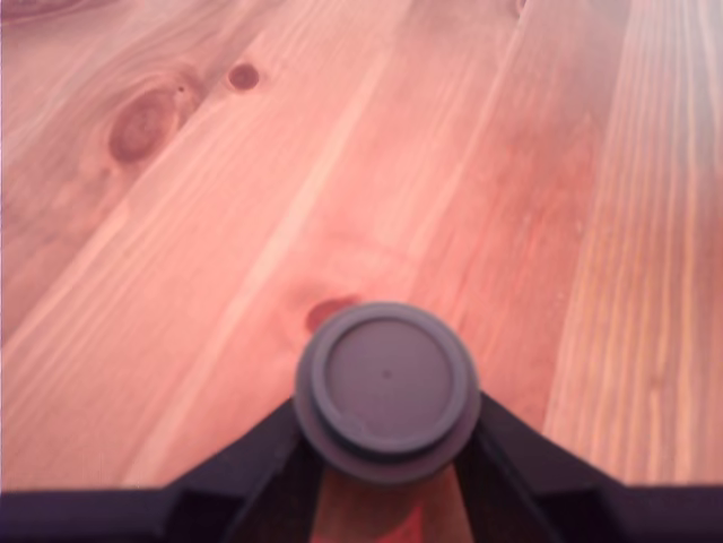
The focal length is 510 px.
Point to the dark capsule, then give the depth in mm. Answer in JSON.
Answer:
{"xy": [386, 386], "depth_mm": 90}

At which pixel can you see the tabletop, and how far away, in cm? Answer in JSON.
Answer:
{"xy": [171, 284], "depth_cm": 14.6}

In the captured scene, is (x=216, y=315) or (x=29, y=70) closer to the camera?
(x=216, y=315)

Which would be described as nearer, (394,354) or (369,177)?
(394,354)

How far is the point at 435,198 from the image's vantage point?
171 millimetres

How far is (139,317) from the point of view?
14.0 cm

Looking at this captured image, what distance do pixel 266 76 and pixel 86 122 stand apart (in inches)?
2.51

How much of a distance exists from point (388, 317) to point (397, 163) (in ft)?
0.308

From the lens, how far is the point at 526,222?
17.0 cm

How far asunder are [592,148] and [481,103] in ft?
0.145

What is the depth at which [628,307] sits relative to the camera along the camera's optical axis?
6.24 inches

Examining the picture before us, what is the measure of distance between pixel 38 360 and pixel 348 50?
153mm

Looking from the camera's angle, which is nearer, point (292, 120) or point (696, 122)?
point (292, 120)

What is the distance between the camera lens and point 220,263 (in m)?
0.151

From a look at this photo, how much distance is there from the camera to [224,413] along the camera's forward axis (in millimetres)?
130

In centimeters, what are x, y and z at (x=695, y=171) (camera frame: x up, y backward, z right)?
(3.9, -19.0, 12.3)

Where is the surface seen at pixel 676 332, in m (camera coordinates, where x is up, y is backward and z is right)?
(-0.017, -0.156, 0.095)

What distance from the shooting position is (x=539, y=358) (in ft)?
0.481

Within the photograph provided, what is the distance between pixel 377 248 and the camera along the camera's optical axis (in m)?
0.159
